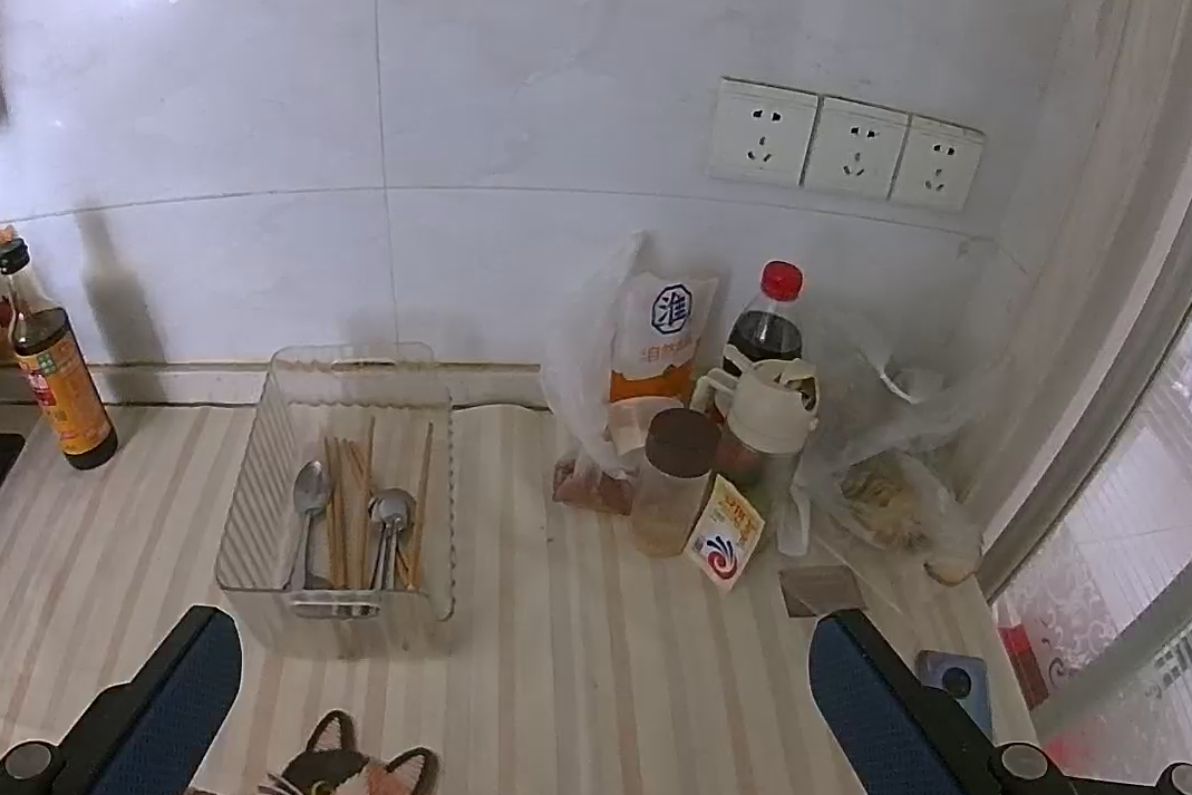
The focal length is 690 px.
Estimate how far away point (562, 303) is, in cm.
62.0
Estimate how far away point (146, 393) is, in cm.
65.7
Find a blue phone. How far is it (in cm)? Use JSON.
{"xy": [952, 672], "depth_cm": 47.4}
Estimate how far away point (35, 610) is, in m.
0.470
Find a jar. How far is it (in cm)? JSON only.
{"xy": [680, 440], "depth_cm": 50.3}
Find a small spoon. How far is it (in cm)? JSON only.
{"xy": [315, 482], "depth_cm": 59.7}
